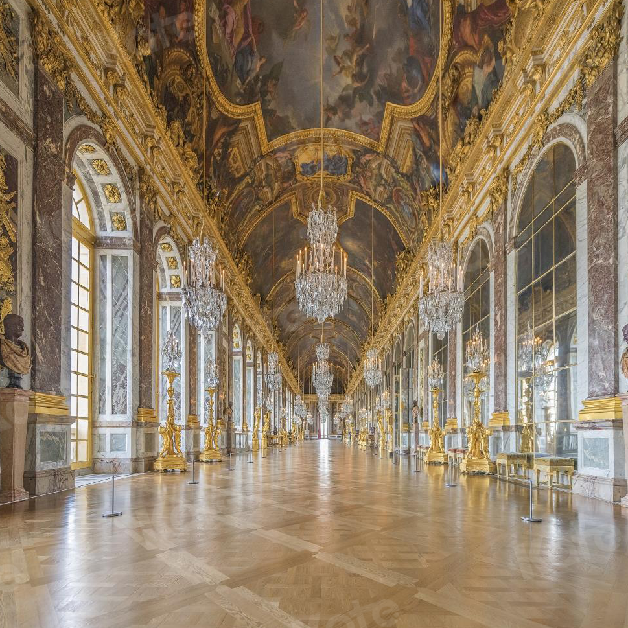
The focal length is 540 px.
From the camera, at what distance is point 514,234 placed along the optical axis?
10.8 meters

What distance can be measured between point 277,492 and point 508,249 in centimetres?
675

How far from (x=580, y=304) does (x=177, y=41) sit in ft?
33.2

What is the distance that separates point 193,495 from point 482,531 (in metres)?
4.07

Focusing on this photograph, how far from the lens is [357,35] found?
14950 mm

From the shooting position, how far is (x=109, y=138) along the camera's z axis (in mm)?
9756

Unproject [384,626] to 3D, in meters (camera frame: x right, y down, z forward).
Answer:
(0.34, 1.50, 2.59)

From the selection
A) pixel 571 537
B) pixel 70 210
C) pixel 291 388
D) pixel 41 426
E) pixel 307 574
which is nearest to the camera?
pixel 307 574

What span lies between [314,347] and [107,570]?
2160 inches

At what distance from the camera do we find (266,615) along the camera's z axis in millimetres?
2720

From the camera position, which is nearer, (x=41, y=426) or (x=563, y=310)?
(x=41, y=426)

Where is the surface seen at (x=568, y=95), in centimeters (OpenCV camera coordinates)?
(392, -336, 835)

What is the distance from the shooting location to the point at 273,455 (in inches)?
805

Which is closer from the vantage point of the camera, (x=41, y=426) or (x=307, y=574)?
(x=307, y=574)

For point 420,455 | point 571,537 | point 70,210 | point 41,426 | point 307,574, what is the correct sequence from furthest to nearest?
1. point 420,455
2. point 70,210
3. point 41,426
4. point 571,537
5. point 307,574

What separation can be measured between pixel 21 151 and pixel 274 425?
32.0 metres

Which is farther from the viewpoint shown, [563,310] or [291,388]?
[291,388]

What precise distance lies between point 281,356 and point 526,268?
107 feet

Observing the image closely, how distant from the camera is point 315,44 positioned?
15.4m

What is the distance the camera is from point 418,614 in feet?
9.04

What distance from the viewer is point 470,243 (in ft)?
46.4

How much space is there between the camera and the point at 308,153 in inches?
816

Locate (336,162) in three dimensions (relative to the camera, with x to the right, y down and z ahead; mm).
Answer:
(867, -5955, 21325)
